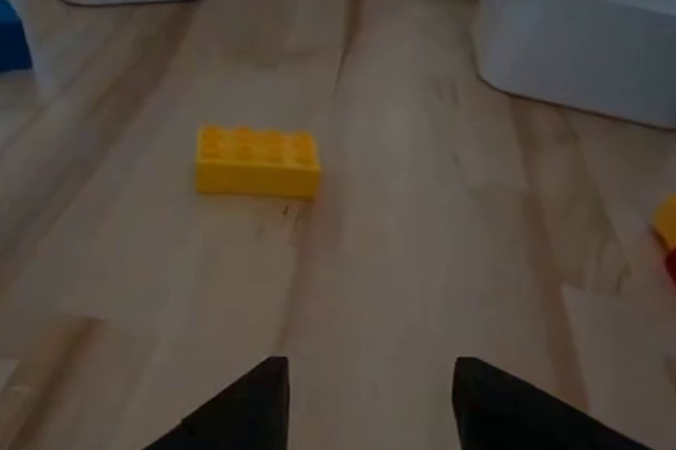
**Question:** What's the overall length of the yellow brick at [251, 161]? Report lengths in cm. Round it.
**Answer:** Approx. 6 centimetres

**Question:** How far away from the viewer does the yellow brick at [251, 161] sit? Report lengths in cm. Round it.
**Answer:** Approx. 27 centimetres

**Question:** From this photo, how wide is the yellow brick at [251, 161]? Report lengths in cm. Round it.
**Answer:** Approx. 3 centimetres

